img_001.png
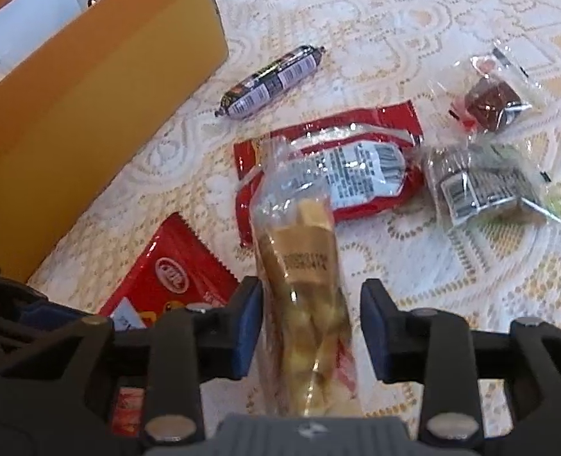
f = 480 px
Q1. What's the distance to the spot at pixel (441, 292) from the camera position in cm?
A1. 22.6 centimeters

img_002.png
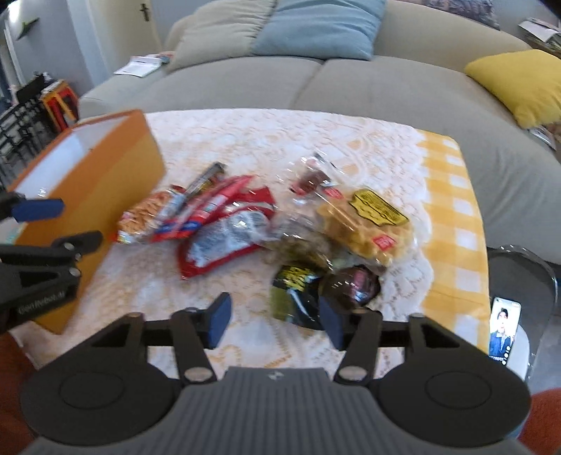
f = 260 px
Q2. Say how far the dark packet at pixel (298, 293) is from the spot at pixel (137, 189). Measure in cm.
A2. 26.3 centimeters

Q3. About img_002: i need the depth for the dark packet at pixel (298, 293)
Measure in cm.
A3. 19.3 centimeters

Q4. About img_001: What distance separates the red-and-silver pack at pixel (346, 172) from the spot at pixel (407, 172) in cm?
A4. 3.5 centimeters

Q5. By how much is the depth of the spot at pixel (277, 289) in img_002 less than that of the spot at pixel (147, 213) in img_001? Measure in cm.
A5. 10.8 centimeters

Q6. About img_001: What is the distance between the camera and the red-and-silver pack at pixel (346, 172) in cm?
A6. 25.2 centimeters

